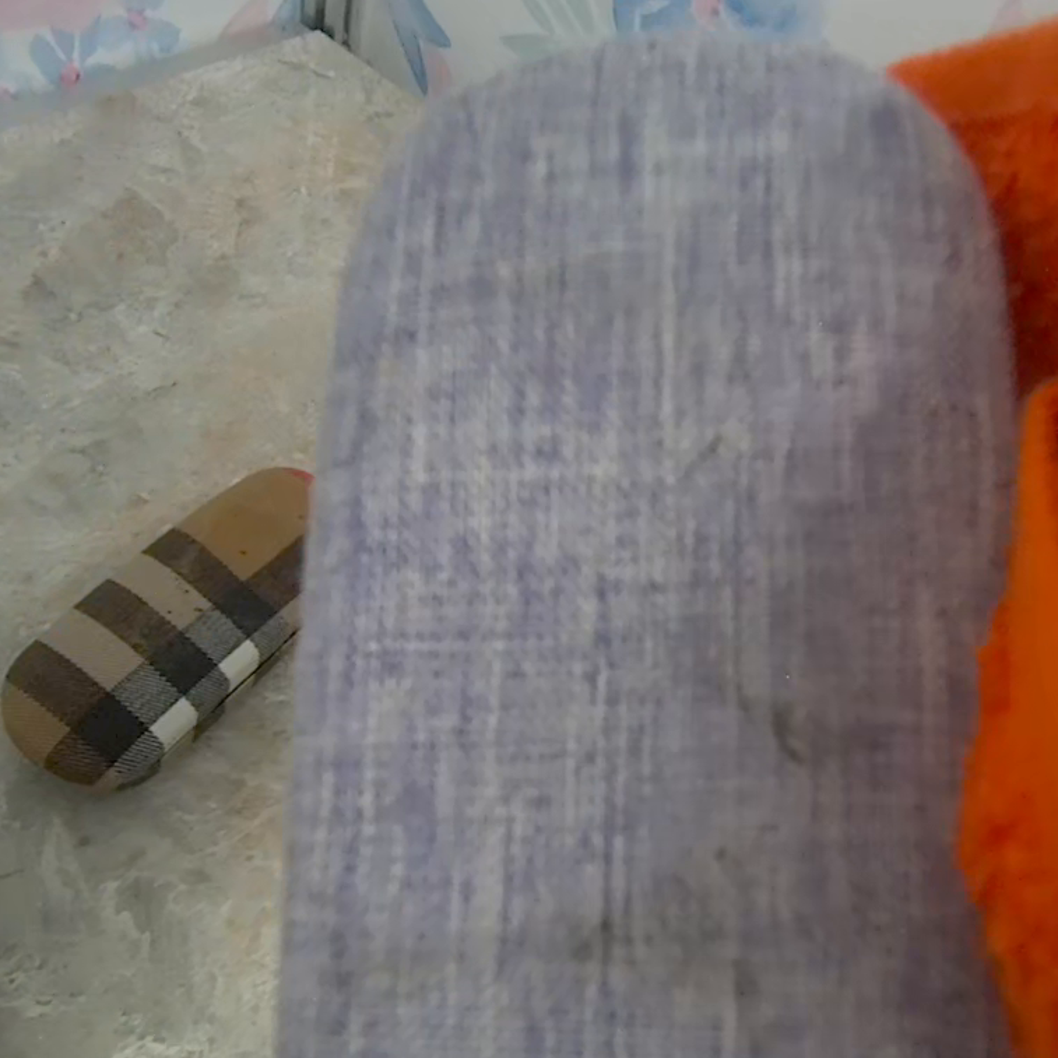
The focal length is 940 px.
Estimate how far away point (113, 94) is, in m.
0.57
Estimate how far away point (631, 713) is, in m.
0.07
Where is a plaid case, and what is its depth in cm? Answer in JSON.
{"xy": [119, 684], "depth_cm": 33.8}
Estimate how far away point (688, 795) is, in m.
0.07
